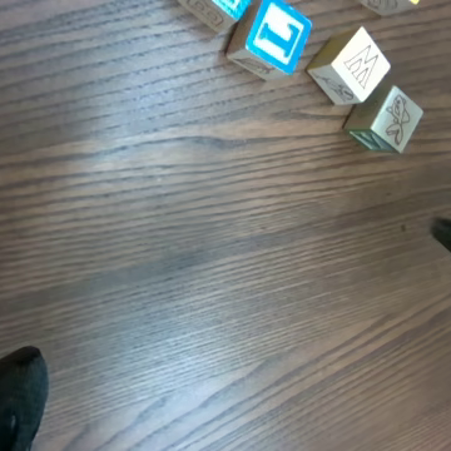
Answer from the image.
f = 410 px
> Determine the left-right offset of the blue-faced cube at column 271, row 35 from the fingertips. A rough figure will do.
right by 0.01 m
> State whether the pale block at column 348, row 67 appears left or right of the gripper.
right
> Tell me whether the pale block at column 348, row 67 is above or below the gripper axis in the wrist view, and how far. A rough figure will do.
up by 0.05 m
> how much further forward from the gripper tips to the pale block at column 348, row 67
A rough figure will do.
about 0.17 m
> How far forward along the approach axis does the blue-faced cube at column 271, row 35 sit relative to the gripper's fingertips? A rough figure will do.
about 0.16 m
